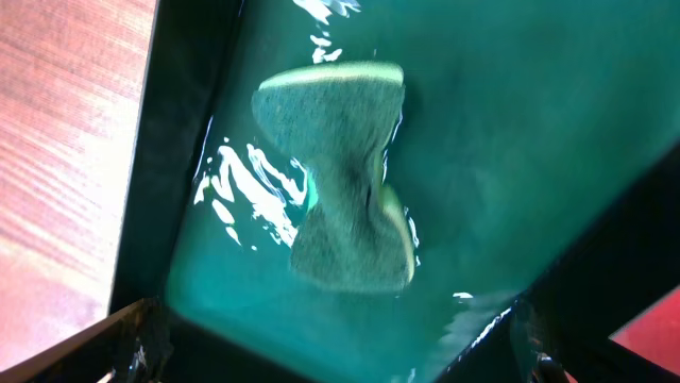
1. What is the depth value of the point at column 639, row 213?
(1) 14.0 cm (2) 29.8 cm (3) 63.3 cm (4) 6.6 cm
1
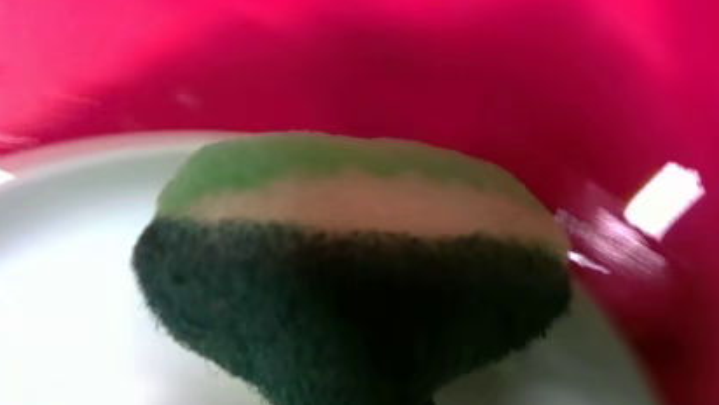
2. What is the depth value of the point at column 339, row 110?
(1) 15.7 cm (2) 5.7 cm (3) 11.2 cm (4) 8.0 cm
3
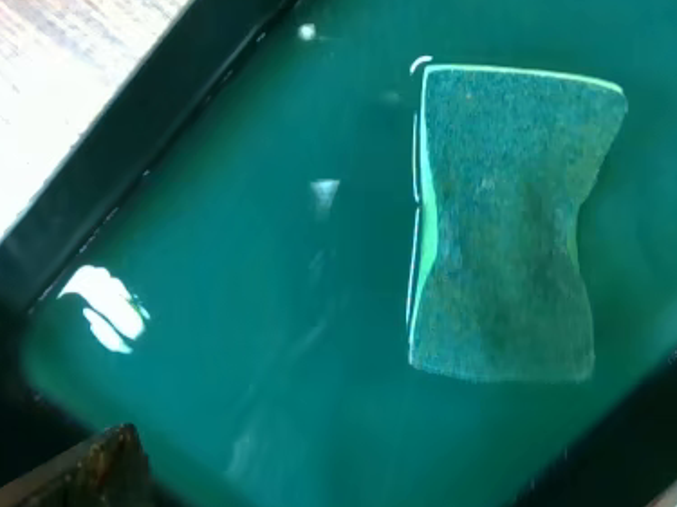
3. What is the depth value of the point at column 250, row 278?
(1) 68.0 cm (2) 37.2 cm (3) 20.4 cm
3
